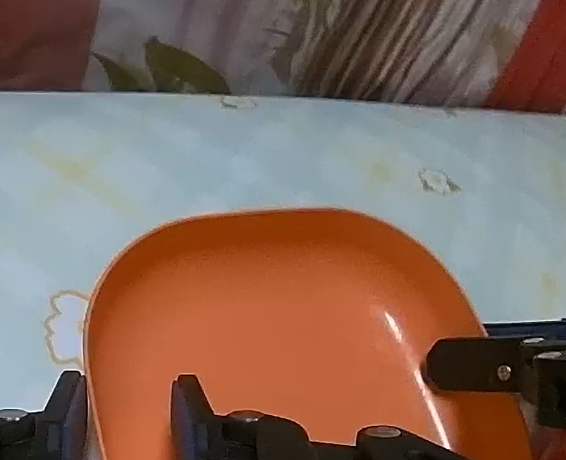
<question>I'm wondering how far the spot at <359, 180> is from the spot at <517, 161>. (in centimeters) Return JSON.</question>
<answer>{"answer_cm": 14.0}</answer>
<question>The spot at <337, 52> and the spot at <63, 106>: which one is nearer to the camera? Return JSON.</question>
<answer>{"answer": "spot at <63, 106>"}</answer>
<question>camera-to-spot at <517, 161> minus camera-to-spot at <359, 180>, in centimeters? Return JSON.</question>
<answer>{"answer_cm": 7.7}</answer>
